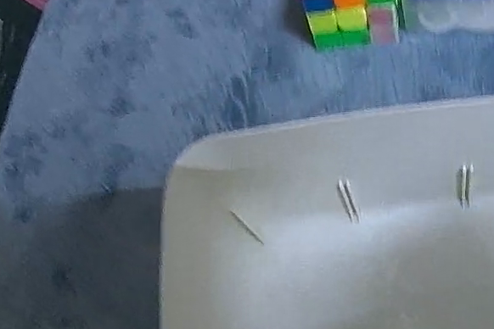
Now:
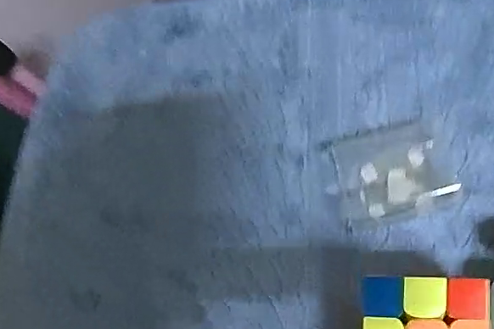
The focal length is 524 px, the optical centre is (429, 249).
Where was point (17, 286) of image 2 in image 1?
[42, 63]
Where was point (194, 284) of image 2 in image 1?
[187, 14]
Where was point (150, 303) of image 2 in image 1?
[151, 33]
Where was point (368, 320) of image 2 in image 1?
out of view
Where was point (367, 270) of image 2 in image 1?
out of view
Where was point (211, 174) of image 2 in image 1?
out of view
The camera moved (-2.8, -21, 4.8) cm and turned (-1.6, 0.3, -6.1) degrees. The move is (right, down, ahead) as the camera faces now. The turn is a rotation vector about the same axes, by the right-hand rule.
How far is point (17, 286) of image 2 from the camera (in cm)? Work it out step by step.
Same point in image 1: (42, 63)
Lens distortion: too large to triangulate
Depth ≈ 25.4 cm
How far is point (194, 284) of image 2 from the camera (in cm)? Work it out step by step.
Same point in image 1: (187, 14)
Lens distortion: too large to triangulate
Depth ≈ 25.8 cm
